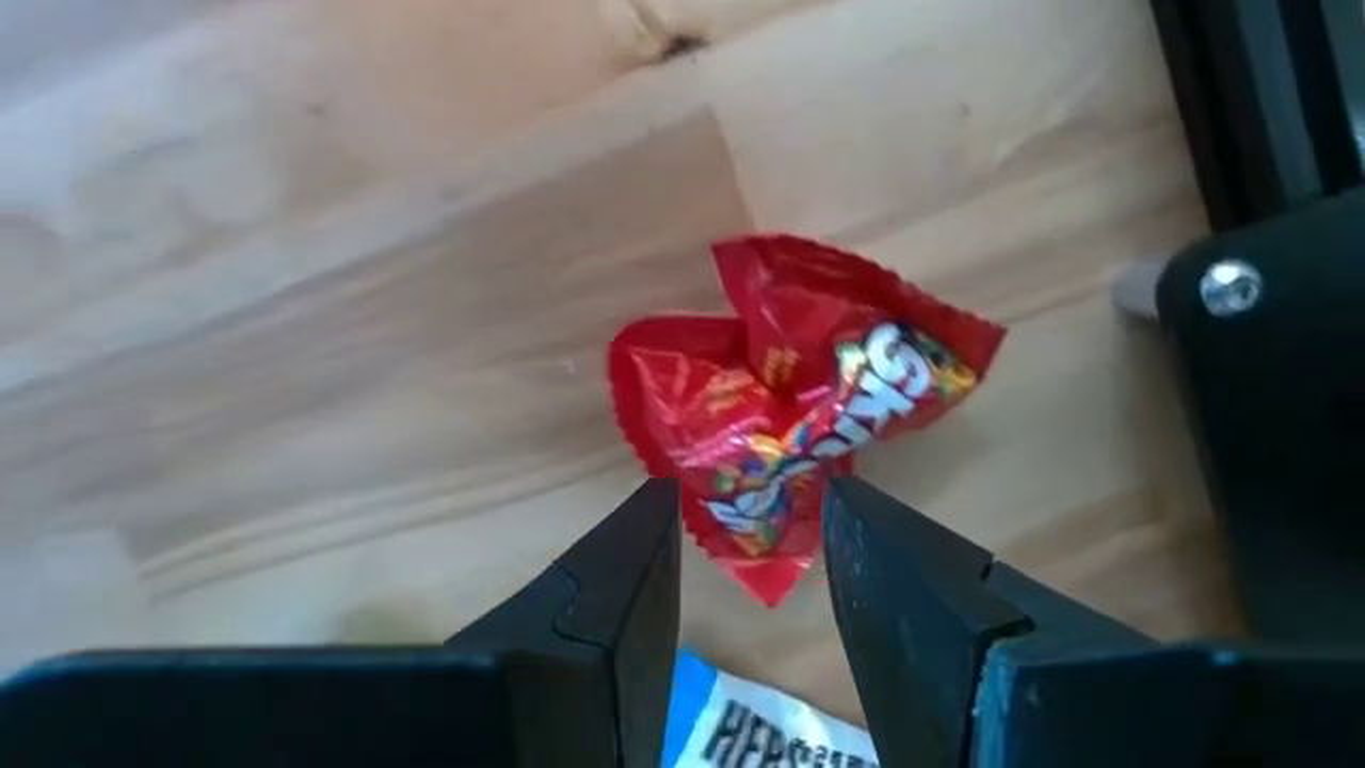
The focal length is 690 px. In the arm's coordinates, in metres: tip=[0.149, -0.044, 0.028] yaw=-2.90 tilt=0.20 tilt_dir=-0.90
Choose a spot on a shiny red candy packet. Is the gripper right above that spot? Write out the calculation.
Shiny red candy packet: pixel (756, 393)
Going straight down, the gripper lands at: (763, 460)
Offset right in the picture ~ -0.002 m
Offset up in the picture ~ 0.012 m
Picture right, in the arm's axes = (cos(yaw), sin(yaw)) = (cos(-2.90), sin(-2.90)) = (-0.971, -0.239)
Picture up, in the arm's axes = (-sin(yaw), cos(yaw)) = (0.239, -0.971)
Move = offset right * picture right + offset up * picture up = -0.002 * (-0.971, -0.239) + 0.012 * (0.239, -0.971) = (0.005, -0.011) m
Target = tip + move = (0.149, -0.044) + (0.005, -0.011) = (0.154, -0.055) m
Length of the move = sqrt(0.005**2 + (-0.011)**2) = 0.012 m
Lined up (within 0.02 m)? 0.012 < 0.02, so yes
